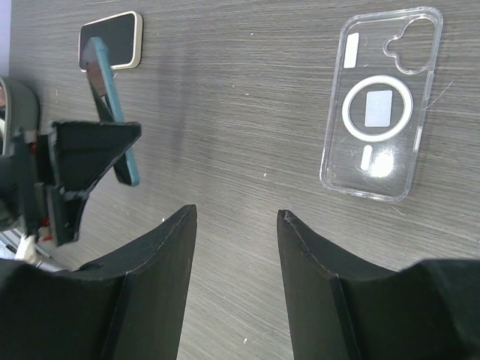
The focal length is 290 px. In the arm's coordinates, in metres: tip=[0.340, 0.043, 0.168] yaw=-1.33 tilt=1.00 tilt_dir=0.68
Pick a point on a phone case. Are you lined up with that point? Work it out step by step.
Phone case: at (379, 101)
Where the gripper would land if lowered straight down: (328, 198)
Gap right in the image ≈ 0.044 m
Gap up in the image ≈ 0.085 m
Image right, in the arm's axes = (cos(yaw), sin(yaw)) = (cos(-1.33), sin(-1.33)) = (0.238, -0.971)
Image up, in the arm's axes = (-sin(yaw), cos(yaw)) = (0.971, 0.238)
Move = gap right * image right + gap up * image up = 0.044 * (0.238, -0.971) + 0.085 * (0.971, 0.238) = (0.093, -0.022) m
New position = tip + move = (0.340, 0.043) + (0.093, -0.022) = (0.433, 0.021) m
Length of the move = sqrt(0.093^2 + (-0.022)^2) = 0.096 m
Lined up (within 0.02 m)? 0.096 >= 0.02, so no
